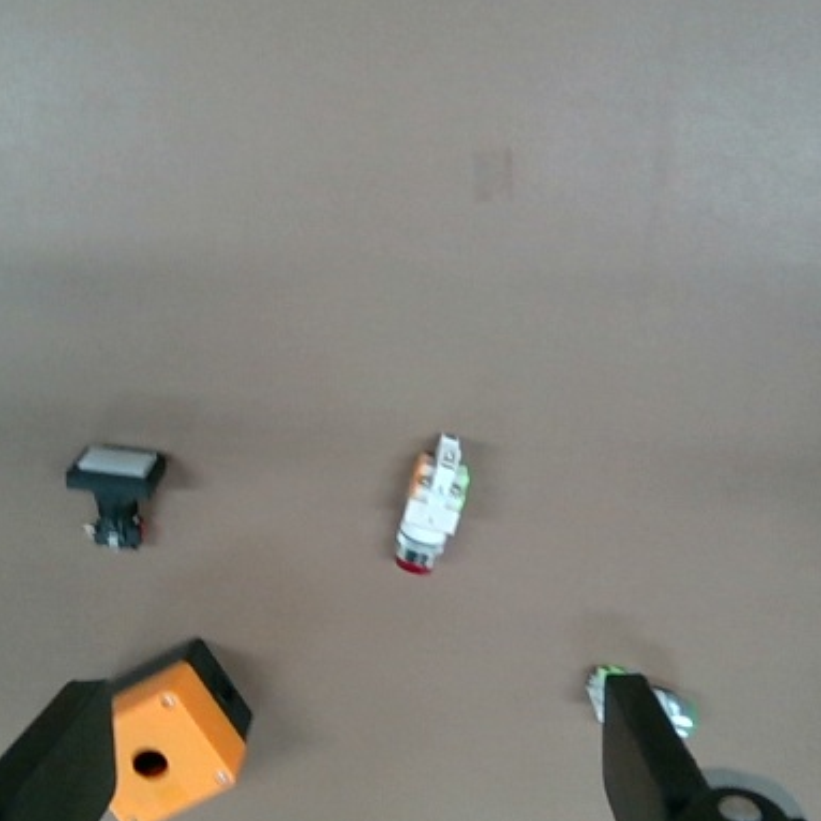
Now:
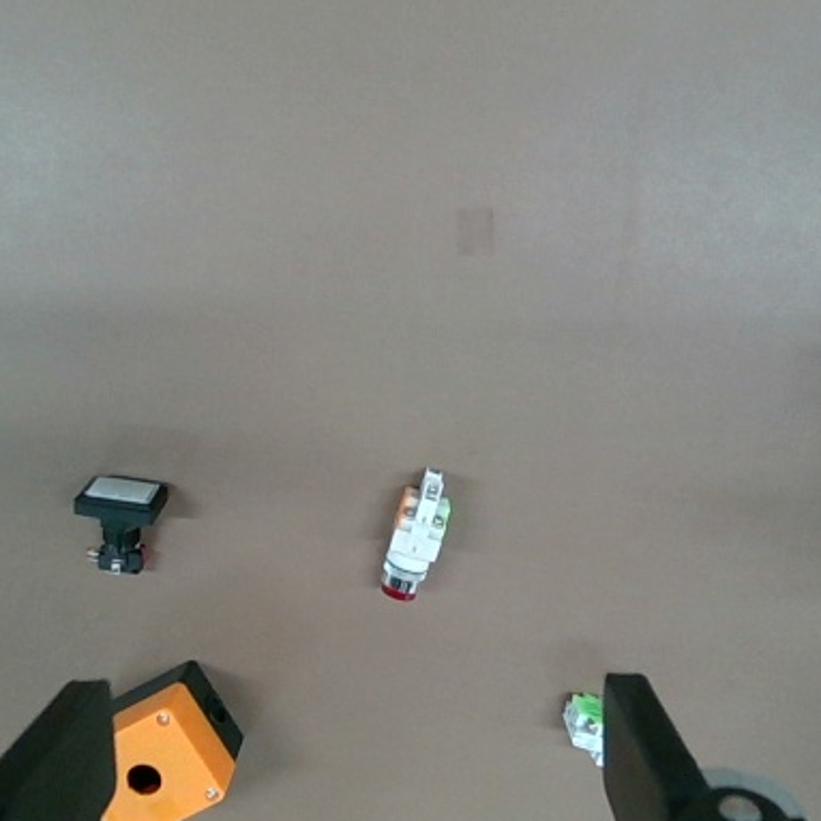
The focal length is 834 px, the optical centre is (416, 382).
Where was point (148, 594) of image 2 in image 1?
[149, 570]
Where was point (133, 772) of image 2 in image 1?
[138, 757]
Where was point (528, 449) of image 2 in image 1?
[551, 411]
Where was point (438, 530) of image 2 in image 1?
[456, 500]
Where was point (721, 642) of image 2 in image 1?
[756, 612]
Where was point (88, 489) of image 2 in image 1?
[81, 461]
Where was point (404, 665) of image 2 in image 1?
[420, 640]
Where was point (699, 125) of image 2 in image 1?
[739, 54]
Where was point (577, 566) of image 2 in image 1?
[604, 535]
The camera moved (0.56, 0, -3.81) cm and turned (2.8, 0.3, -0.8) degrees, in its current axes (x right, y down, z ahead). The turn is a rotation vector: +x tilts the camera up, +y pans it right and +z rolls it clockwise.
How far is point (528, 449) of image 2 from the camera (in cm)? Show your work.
Same point in image 1: (551, 411)
Lens distortion: small
Without the rotation = (551, 411) rotated by (-2.8, -0.3, 0.8) degrees = (546, 454)
Shift in x = 546 - 528 = 18 px
Pixels from centre = 546 - 416 = 130 px
Depth = (focal length · move right - pixels from centre · move ahead) / shift = (834 · 0.56 - 130 · (-3.81)) / 18 = (467.04 - (-495.3)) / 18 = 962.34 / 18 = 53.5 cm
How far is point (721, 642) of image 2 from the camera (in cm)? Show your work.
Same point in image 1: (756, 612)
Lens distortion: small
Without the rotation = (756, 612) rotated by (-2.8, -0.3, 0.8) degrees = (752, 661)
Shift in x = 752 - 721 = 31 px
Pixels from centre = 752 - 416 = 336 px
Depth = (focal length · move right - pixels from centre · move ahead) / shift = (834 · 0.56 - 336 · (-3.81)) / 31 = (467.04 - (-1280.16)) / 31 = 1747.2 / 31 = 56.4 cm
